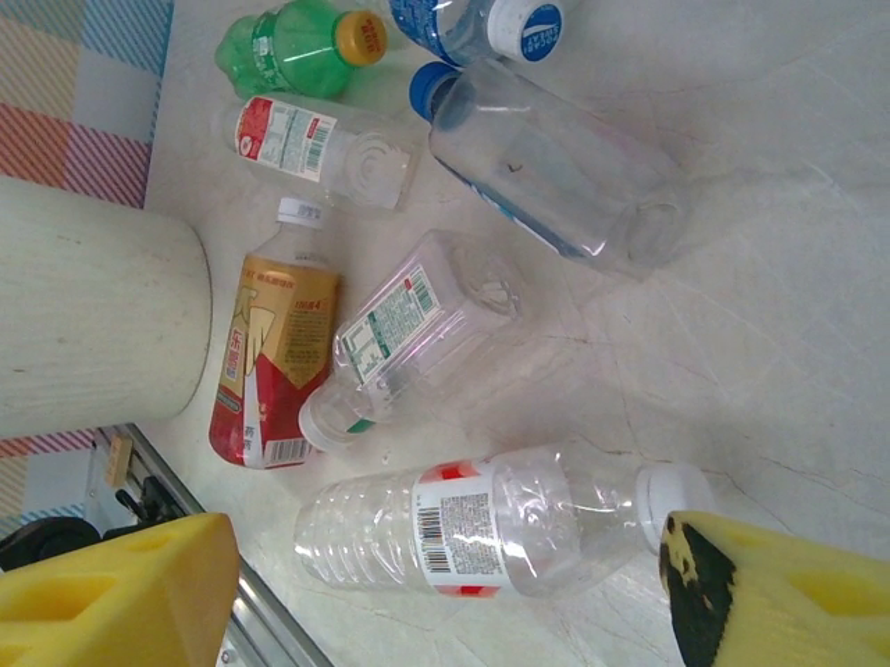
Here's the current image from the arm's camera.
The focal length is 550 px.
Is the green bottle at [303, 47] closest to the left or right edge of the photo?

left

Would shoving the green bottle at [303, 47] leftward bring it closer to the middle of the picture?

no

